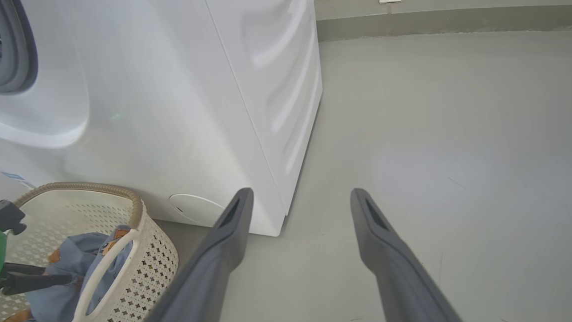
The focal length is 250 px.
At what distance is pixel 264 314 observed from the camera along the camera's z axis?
0.34 meters

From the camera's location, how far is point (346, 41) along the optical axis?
2.776 feet

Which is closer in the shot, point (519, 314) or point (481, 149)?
point (519, 314)

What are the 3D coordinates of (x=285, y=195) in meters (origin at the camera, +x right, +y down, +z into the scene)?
(0.000, 0.054, 0.392)

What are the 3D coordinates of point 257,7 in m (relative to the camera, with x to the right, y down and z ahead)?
(-0.030, -0.160, 0.255)

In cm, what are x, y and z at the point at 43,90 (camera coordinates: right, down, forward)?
(-26.6, -7.7, 26.8)

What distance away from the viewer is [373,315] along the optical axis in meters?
0.31

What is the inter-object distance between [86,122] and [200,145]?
13.8 centimetres

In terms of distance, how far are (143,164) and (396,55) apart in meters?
0.73

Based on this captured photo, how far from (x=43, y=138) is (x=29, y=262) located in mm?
227

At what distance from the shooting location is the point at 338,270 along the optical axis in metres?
0.35

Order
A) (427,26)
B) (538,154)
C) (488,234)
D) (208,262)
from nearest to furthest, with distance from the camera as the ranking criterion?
(208,262) → (488,234) → (538,154) → (427,26)

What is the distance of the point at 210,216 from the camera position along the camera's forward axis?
0.37m

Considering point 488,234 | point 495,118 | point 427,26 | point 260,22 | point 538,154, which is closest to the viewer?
point 260,22

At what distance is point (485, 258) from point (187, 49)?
42.3 cm

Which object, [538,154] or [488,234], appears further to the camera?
[538,154]

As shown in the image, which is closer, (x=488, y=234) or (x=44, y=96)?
(x=44, y=96)

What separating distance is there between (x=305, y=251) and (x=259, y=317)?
0.11 m

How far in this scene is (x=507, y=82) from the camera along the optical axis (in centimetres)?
54.1

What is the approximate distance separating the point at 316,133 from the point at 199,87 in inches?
15.36

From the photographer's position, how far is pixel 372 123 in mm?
542

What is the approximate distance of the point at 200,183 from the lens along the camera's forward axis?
0.30 metres

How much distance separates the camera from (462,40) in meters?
0.70
